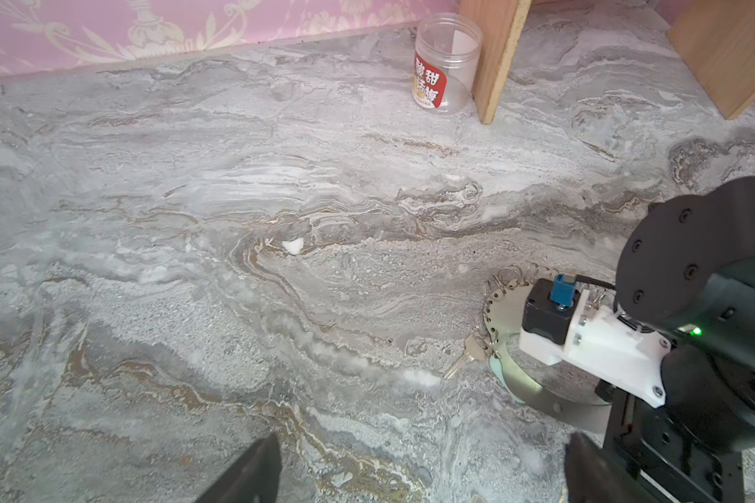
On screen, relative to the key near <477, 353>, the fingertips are lower.
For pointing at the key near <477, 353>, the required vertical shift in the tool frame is down.
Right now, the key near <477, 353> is 10.0 in from the gripper tips.
